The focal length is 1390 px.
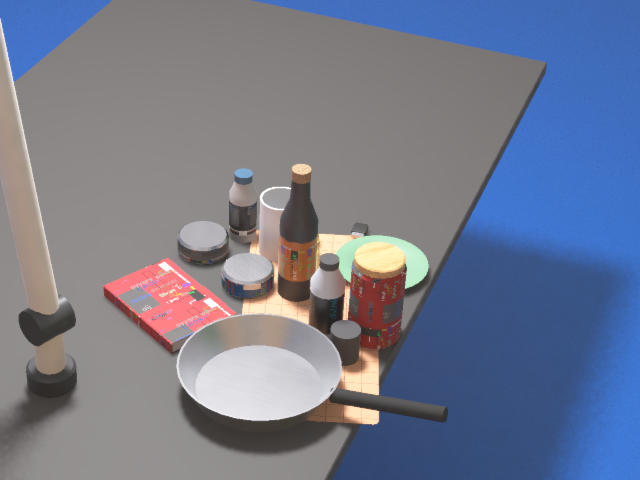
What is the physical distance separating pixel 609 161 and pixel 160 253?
1.971 meters

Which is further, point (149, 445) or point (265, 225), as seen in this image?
point (265, 225)

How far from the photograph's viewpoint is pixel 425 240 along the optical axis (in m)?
2.379

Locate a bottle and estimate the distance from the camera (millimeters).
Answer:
(326,294), 2089 millimeters

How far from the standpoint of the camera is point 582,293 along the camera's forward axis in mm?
3421

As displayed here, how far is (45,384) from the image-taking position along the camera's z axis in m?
1.988

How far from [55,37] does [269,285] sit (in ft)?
7.900

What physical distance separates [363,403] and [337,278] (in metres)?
0.217

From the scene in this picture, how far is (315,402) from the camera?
2.021 meters

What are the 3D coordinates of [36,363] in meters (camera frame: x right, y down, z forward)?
(-0.407, 0.177, 2.002)

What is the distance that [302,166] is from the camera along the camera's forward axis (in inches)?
83.42

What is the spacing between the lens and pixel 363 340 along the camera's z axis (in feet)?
6.955

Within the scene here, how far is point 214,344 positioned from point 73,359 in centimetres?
21.1

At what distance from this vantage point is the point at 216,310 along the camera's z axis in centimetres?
216.1

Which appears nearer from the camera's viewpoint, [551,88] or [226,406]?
[226,406]

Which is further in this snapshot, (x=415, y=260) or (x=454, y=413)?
(x=454, y=413)

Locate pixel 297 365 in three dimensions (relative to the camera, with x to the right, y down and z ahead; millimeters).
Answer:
(-34, 188, 2087)

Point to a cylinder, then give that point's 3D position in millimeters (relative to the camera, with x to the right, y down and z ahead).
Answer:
(346,340), at (39, 149, 2069)

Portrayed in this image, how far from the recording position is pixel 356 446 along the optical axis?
115.74 inches
